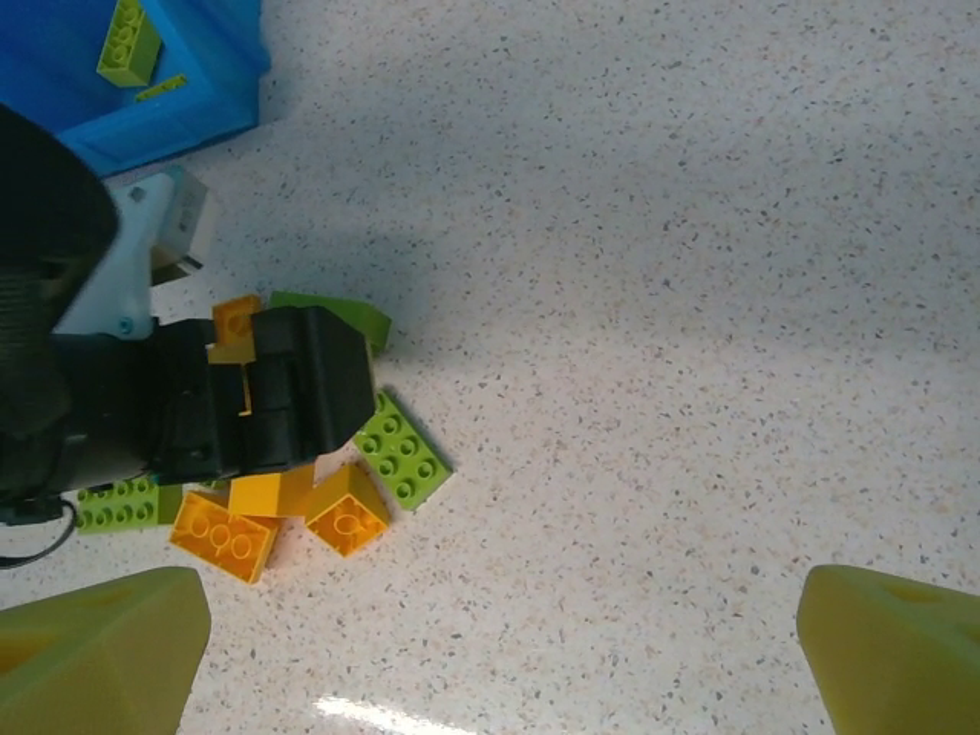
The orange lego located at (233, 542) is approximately 3.0 cm in width.
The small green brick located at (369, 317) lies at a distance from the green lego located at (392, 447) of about 7.4 cm.
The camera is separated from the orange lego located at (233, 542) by 33.3 cm.
